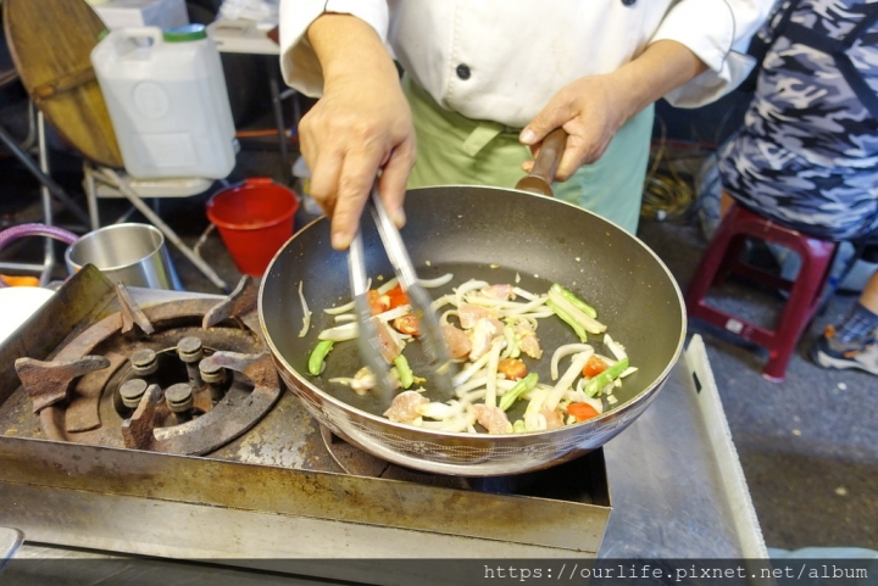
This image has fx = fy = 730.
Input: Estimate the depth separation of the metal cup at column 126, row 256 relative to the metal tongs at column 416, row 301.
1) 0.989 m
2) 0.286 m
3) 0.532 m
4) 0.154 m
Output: 3)
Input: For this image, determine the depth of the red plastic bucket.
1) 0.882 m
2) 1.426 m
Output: 2)
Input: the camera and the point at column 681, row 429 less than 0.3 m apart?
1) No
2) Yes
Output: 1)
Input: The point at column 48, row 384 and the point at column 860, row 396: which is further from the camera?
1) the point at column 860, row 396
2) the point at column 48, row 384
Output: 1)
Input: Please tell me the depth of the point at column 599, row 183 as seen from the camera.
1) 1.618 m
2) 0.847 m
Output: 2)
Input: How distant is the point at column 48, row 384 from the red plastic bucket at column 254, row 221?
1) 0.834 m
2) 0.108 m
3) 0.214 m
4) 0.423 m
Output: 1)
